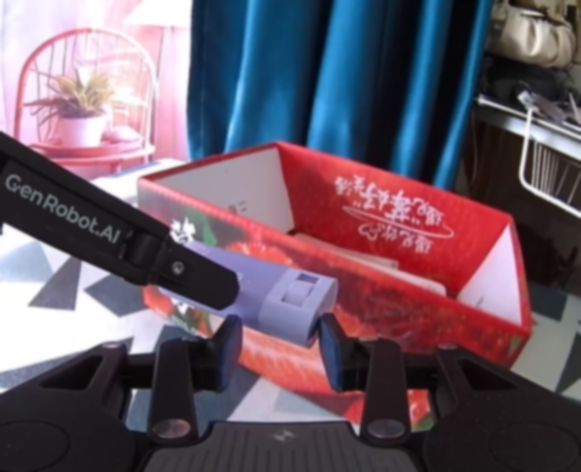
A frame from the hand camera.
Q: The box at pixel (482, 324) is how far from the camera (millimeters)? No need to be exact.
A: 174 millimetres
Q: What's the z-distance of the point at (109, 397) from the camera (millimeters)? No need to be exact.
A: 67 millimetres
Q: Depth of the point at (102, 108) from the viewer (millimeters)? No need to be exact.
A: 857 millimetres
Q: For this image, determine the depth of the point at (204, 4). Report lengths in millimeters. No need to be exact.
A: 512 millimetres
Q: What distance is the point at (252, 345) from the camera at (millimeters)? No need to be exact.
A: 268 millimetres
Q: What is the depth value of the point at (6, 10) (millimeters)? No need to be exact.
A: 576 millimetres
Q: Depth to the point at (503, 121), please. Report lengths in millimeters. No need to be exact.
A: 495 millimetres
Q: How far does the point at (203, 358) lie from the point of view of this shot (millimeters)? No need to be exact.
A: 91 millimetres
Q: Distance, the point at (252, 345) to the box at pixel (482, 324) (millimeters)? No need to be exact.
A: 167 millimetres
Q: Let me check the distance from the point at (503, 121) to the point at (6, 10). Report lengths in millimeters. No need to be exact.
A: 1139 millimetres
